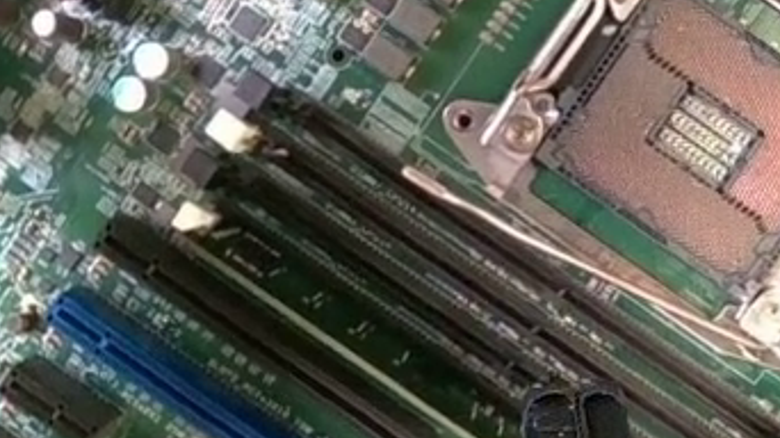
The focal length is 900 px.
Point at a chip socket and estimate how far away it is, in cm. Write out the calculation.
Position in the image: (699, 131)
Endpoints: (642, 224), (763, 44)
Size in pixels = sqrt((763 - 642)^2 + (224 - 44)^2) = 217 px
Actual size ≈ 4.9 cm
Depth = focal length * actual size / size in pixels = 900 * 4.9 / 217 = 20.3 cm
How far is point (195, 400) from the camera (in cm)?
20.2
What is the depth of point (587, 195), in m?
0.206
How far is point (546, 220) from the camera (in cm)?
20.6
